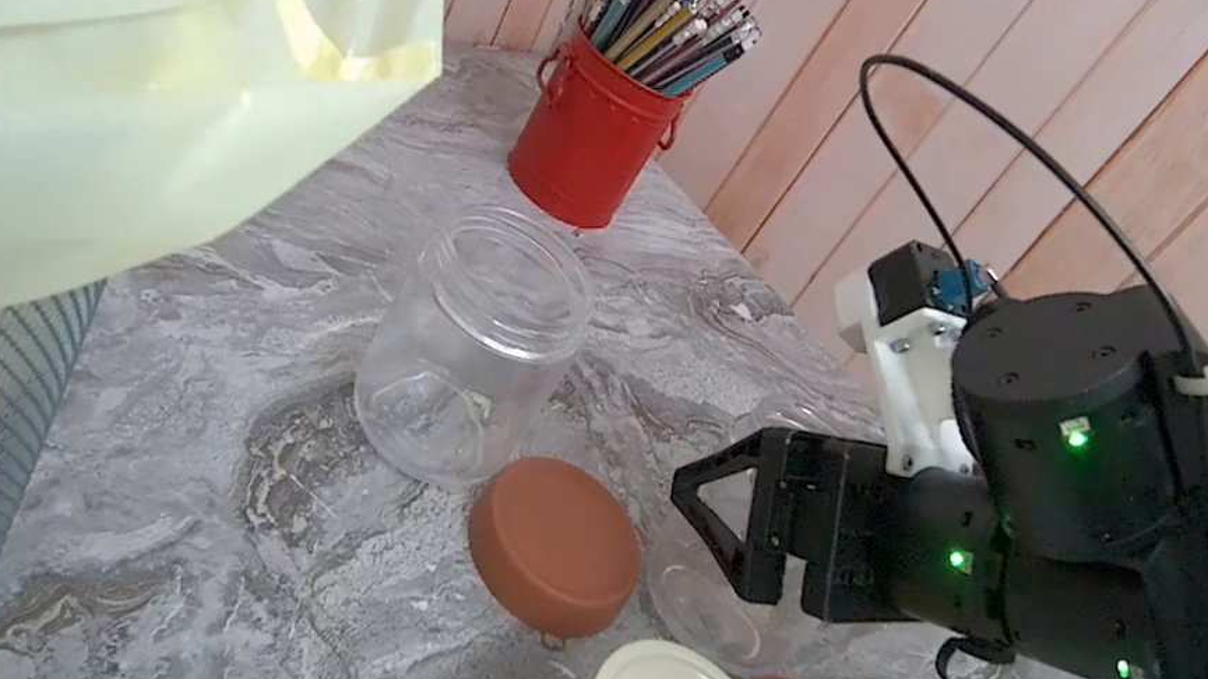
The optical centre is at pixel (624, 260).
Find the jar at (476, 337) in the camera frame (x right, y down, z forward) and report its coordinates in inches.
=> -2.0, 0.7, 14.8
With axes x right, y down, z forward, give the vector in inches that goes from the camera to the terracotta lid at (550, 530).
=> -1.0, 4.0, 16.9
